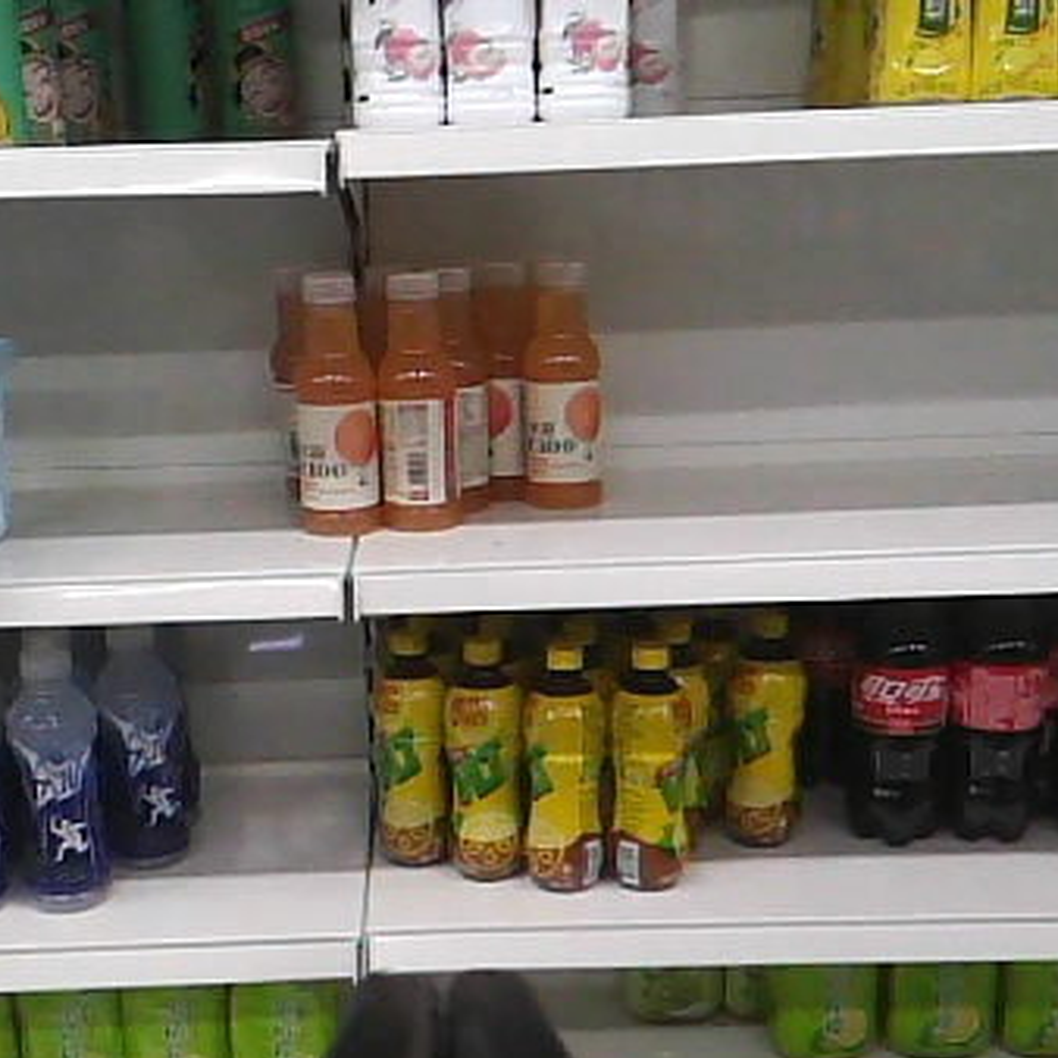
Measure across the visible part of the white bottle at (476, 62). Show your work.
True span ≈ 5.9 cm
Endpoints: (446, 62), (530, 62)
Span in pixels = 530 − 446 = 84 px
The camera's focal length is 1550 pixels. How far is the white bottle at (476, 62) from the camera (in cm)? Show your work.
Distance = focal length × true span / span in pixels = 1550 × 5.9 / 84 = 108.9 cm
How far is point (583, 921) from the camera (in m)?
1.223
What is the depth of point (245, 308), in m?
1.396
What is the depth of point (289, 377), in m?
1.296
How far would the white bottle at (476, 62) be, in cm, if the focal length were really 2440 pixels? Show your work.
Distance = focal length × true span / span in pixels = 2440 × 5.9 / 84 = 171.4 cm
